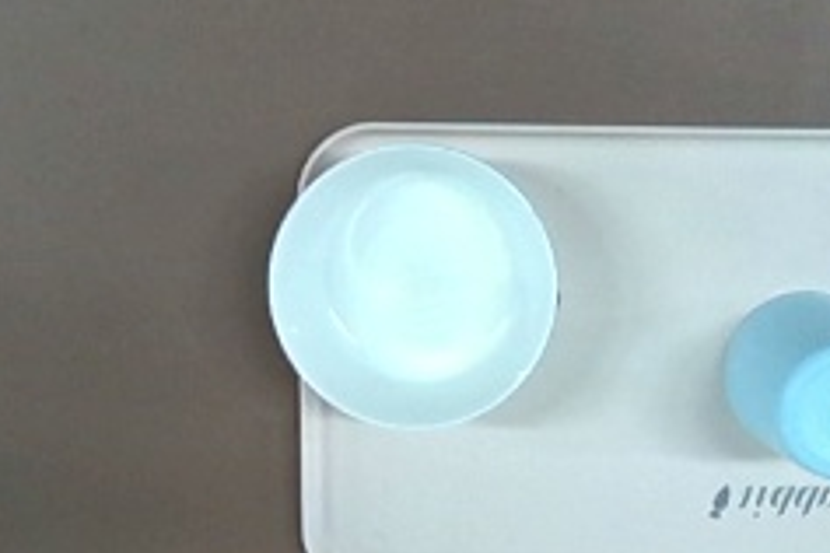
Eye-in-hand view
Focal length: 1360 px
Give the horizontal direction the light blue cup @ x=817, y=386 has to move in to be centred in the image.
Options: right | left
Answer: left
Hey, can you tell me if the white bowl @ x=411, y=288 is narrower than 2 in?
Options: No | Yes
Answer: No
To reach the white bowl @ x=411, y=288, which way would the light blue cup @ x=817, y=386 need to slide across the image, right or left?
Options: left | right
Answer: left
In this photo, would you say the light blue cup @ x=817, y=386 is down or up from the white bowl @ x=411, y=288?
Options: up | down
Answer: down
